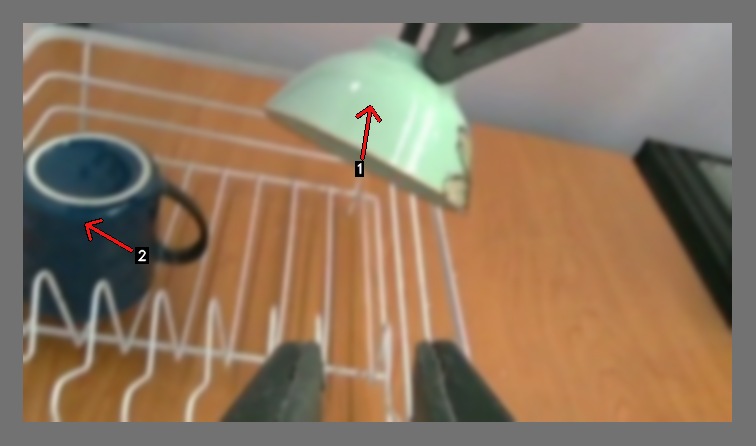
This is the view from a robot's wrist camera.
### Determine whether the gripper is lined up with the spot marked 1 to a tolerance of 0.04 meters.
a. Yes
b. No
b. No

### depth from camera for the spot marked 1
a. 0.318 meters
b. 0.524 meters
a. 0.318 meters

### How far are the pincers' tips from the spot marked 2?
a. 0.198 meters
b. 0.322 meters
b. 0.322 meters

